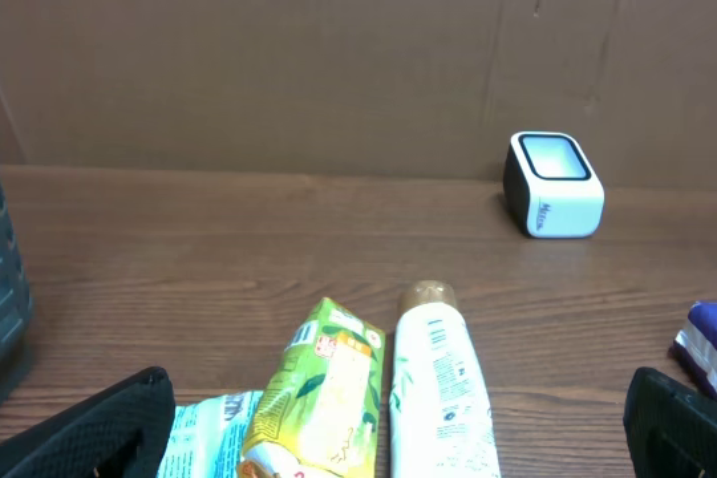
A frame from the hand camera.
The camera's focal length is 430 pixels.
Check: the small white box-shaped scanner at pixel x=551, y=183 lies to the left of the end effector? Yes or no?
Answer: No
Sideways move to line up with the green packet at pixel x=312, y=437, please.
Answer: Left by 4.0 cm
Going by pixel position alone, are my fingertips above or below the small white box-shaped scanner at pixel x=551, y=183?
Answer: Below
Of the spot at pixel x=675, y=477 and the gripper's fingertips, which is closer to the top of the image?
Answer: The gripper's fingertips
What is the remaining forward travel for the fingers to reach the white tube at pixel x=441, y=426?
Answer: 9.6 cm
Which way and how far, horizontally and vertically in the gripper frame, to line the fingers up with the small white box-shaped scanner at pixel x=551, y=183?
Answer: Right by 17.8 cm, down by 8.3 cm
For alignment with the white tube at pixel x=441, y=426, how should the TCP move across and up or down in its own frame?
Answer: Right by 2.8 cm, down by 12.4 cm
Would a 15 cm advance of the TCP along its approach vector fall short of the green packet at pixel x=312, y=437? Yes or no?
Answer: No
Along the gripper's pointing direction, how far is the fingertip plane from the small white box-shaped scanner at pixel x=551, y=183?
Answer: 38.8 cm
